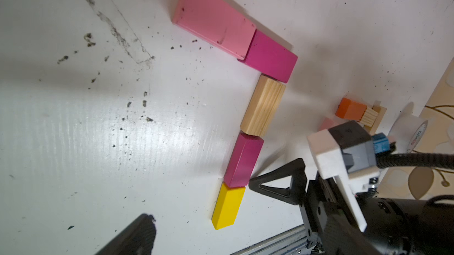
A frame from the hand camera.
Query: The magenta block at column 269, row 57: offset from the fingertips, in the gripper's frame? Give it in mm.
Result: It's 27 mm to the right, 59 mm up and 117 mm forward.
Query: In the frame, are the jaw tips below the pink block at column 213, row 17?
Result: Yes.
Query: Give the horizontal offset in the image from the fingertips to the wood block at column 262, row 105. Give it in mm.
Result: My estimate is 22 mm to the right.
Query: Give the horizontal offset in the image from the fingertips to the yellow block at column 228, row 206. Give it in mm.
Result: My estimate is 16 mm to the left.
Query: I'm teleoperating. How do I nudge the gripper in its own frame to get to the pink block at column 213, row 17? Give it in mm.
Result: The TCP reaches the pink block at column 213, row 17 after a tool-frame translation of 20 mm to the left, 90 mm up and 87 mm forward.
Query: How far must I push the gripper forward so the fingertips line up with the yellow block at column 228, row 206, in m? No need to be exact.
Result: About 0.10 m.
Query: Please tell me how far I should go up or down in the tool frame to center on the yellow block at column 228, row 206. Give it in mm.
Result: The TCP, moving up or down in gripper coordinates to center on the yellow block at column 228, row 206, needs to go 106 mm down.
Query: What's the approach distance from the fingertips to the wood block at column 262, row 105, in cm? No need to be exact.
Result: 12 cm more.
